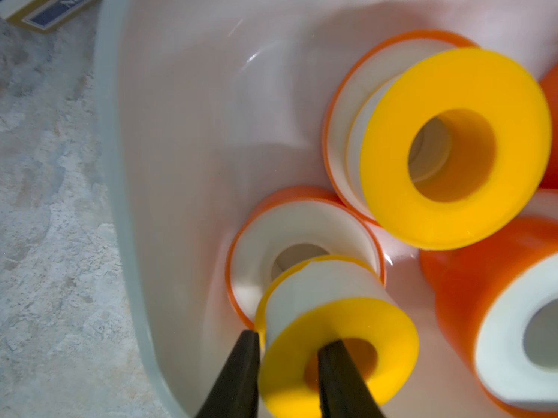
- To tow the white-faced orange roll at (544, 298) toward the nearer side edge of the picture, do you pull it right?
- yes
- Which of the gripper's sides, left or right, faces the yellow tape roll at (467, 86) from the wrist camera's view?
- right
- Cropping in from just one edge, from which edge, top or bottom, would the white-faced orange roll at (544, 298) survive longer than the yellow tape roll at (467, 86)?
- top
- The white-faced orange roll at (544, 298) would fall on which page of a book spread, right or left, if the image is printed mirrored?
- left
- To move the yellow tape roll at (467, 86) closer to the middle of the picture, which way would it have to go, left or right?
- left
